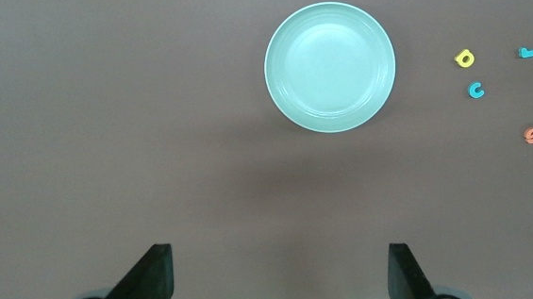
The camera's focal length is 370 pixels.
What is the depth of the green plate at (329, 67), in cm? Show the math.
True span ≈ 19.8 cm
Edges: (264, 67), (395, 67)
Span in the image = 395 - 264 = 131 px
Distance from the camera = focal length * true span / span in the image = 370 * 19.8 / 131 = 55.9 cm
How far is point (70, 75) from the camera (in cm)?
57.6
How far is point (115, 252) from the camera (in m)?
0.644
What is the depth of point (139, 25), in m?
0.560
